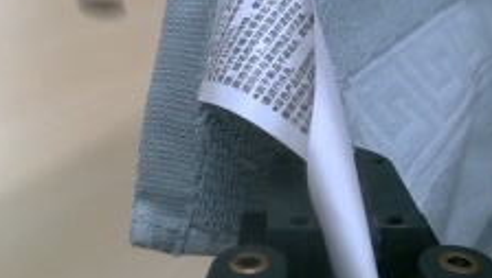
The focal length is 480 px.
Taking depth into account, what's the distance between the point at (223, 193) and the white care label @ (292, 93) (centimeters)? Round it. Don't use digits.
four centimetres
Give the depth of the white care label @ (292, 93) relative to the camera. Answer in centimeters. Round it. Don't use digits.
eleven centimetres
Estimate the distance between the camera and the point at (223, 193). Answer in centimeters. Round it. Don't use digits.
thirteen centimetres
